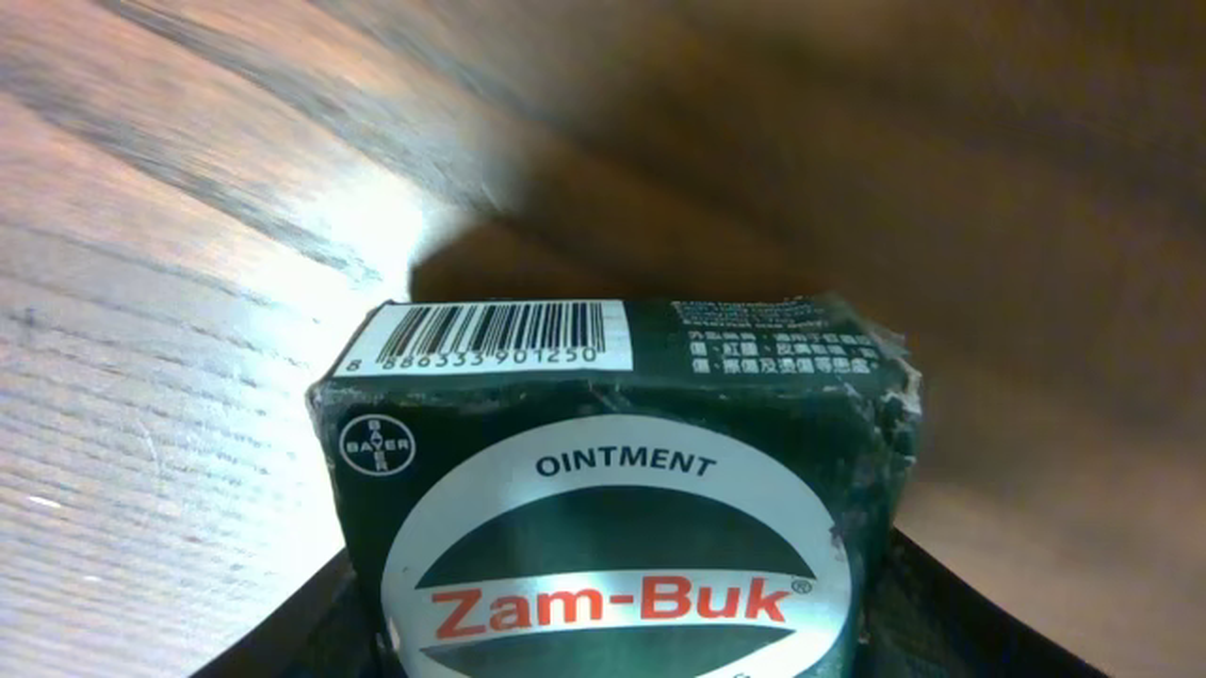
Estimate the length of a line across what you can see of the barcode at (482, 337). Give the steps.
True size ~ 3.1 cm
Edges: (356, 340), (627, 334)
Size in the image = sqrt((627 - 356)**2 + (340 - 334)**2) = 271 px
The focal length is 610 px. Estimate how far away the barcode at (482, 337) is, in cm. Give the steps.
Distance from the camera = focal length * true size / size in the image = 610 * 3.1 / 271 = 7.0 cm
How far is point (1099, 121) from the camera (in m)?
0.072
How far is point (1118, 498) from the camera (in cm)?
9.4
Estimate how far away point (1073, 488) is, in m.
0.093
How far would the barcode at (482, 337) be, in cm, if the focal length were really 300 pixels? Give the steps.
Distance from the camera = focal length * true size / size in the image = 300 * 3.1 / 271 = 3.4 cm
